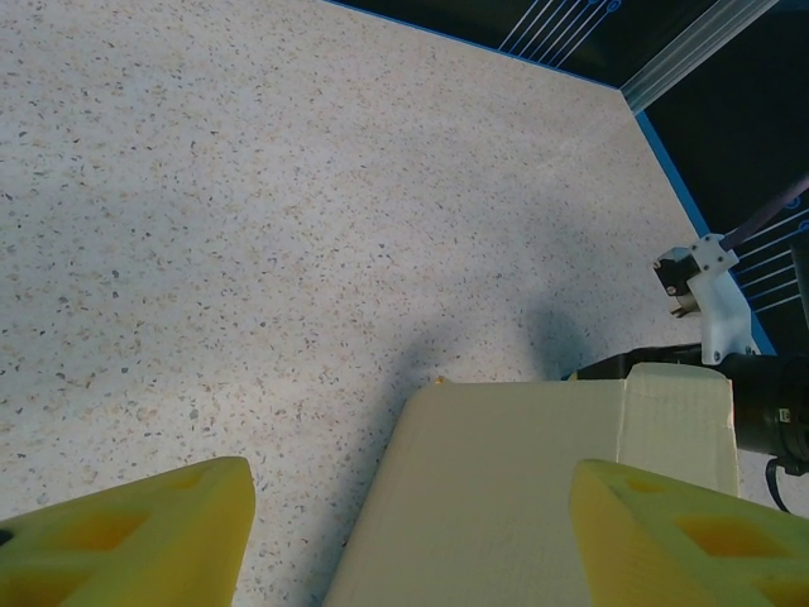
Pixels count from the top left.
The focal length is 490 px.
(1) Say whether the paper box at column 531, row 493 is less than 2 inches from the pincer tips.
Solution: no
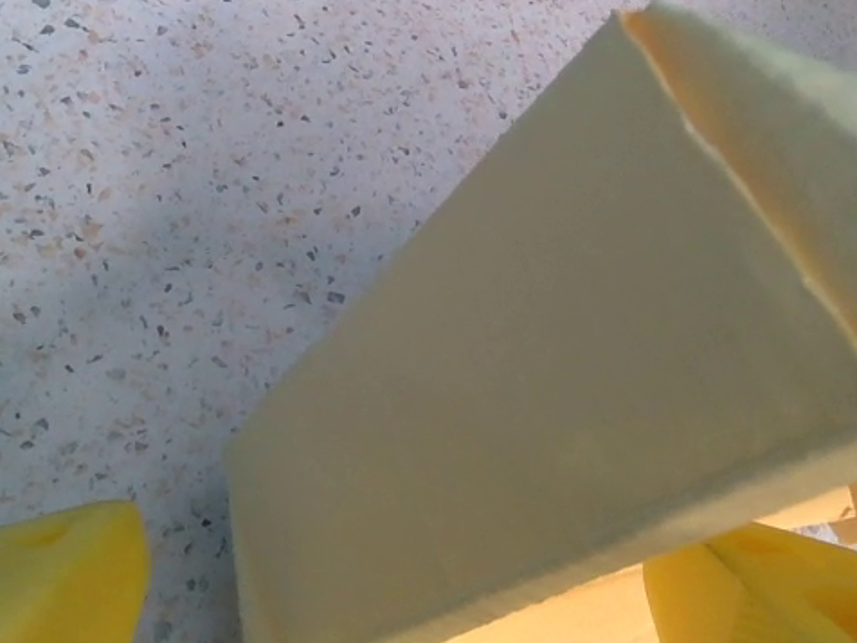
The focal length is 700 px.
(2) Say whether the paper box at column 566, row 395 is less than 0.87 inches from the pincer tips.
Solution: no
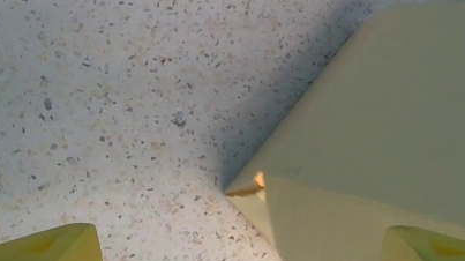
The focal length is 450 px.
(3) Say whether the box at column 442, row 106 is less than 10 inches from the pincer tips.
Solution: yes
